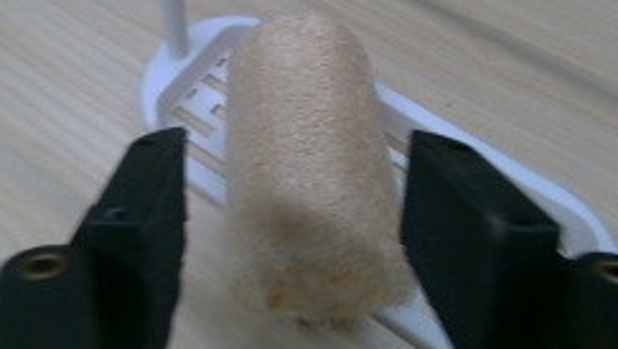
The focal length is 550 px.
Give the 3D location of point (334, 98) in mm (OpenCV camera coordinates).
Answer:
(7, -21, 152)

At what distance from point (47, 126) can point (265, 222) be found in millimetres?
101

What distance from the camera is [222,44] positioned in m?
0.204

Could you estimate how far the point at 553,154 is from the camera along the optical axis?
0.214 m

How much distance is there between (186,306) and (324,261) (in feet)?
0.184

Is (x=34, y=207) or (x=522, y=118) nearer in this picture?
(x=34, y=207)

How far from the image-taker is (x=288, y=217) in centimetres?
13.9

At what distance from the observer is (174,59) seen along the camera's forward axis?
7.49 inches

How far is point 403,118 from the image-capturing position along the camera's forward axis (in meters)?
0.197

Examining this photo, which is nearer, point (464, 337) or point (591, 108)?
point (464, 337)

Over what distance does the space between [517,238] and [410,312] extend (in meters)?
0.108

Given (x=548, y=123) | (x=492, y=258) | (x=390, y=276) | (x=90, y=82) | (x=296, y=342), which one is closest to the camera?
(x=492, y=258)

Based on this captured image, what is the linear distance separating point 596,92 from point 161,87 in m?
0.168

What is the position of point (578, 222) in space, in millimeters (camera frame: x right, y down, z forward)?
(84, 15, 188)

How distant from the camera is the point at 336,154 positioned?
0.144 meters

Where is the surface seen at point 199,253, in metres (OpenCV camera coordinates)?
(-0.036, 0.026, 0.179)

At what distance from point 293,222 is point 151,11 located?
127 millimetres

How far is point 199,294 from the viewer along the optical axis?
174 mm

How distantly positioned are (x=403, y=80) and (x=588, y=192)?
0.076 m

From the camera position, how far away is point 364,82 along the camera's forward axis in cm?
16.4

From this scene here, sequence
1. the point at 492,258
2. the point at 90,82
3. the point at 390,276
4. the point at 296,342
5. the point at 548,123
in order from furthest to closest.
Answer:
the point at 548,123
the point at 90,82
the point at 296,342
the point at 390,276
the point at 492,258

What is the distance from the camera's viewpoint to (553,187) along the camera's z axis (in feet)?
0.623

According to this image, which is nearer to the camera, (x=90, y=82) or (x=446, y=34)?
(x=90, y=82)
